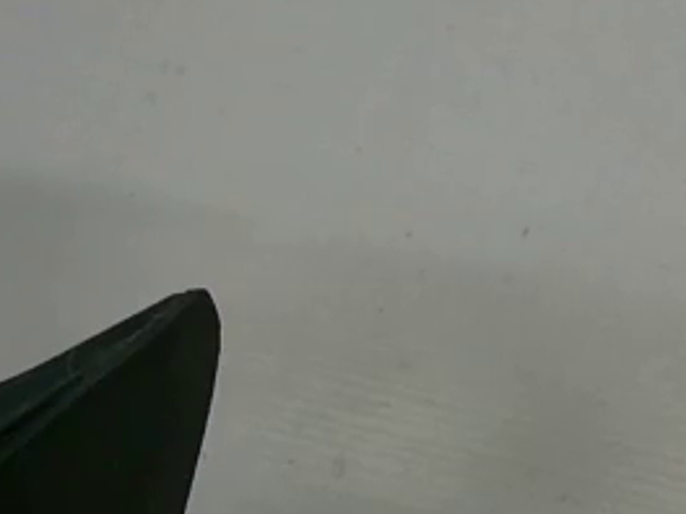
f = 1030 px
(1) How far back from the lens is point (596, 151)?
Solution: The distance from the camera to point (596, 151) comes out to 14.8 inches.
(2) Depth check: is point (100, 372) in front of point (162, 198) from the camera's point of view? Write 1 for yes and 0 for no.
Solution: 1
(3) Estimate the camera's range to point (422, 102).
Solution: The camera sees point (422, 102) at a depth of 16.0 inches.
(4) So is point (479, 214) further from the camera than 6 inches, would you say? Write 1 for yes and 0 for no.
Solution: 1
(5) what is distance between point (162, 198) and point (100, 372)
Solution: distance from point (162, 198) to point (100, 372) is roughly 12.3 inches
(6) Less than 31 inches between the lens and point (492, 465)? Write 1 for yes and 0 for no.
Solution: 1
(7) What is the direct line distance between point (422, 102) and point (596, 151)?
Solution: The distance of point (422, 102) from point (596, 151) is about 2.9 inches.
(8) Camera-to-point (533, 465) range?
Solution: In this image, the depth of point (533, 465) is roughly 13.4 inches.
